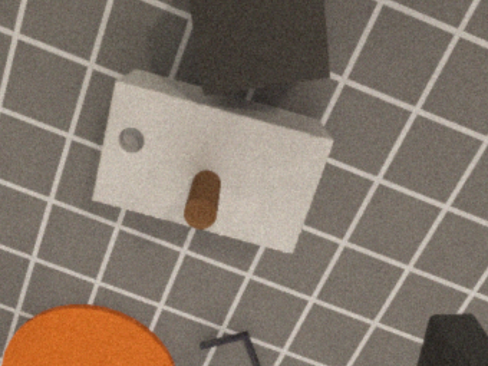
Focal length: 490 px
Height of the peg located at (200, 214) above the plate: 3.0 cm
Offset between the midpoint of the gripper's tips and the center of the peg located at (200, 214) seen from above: 1.1 cm
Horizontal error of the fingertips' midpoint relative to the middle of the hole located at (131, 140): 4.4 cm
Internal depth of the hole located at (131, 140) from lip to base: 0.8 cm
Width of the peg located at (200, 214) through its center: 1.1 cm
